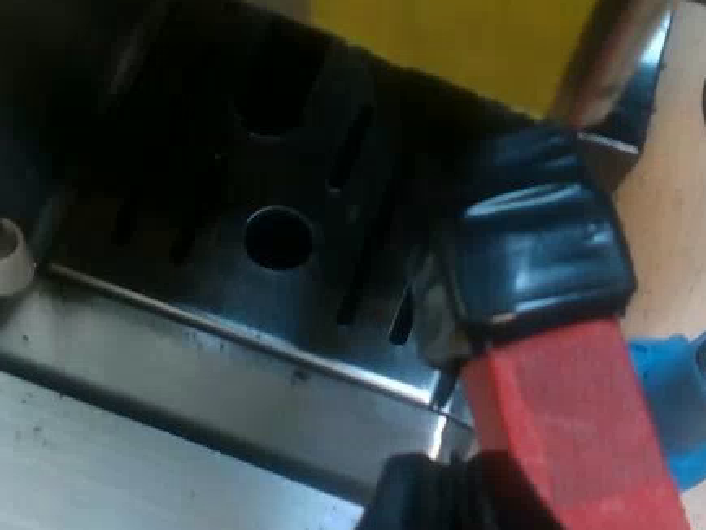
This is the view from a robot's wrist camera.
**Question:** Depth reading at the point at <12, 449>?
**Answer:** 25.2 centimeters

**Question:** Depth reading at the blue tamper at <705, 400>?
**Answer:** 25.8 centimeters

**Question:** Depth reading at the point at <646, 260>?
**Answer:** 34.3 centimeters

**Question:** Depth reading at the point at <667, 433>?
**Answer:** 28.6 centimeters

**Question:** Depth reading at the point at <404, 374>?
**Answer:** 26.1 centimeters

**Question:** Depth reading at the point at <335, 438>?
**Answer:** 25.6 centimeters

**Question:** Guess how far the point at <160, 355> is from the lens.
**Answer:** 26.0 centimeters

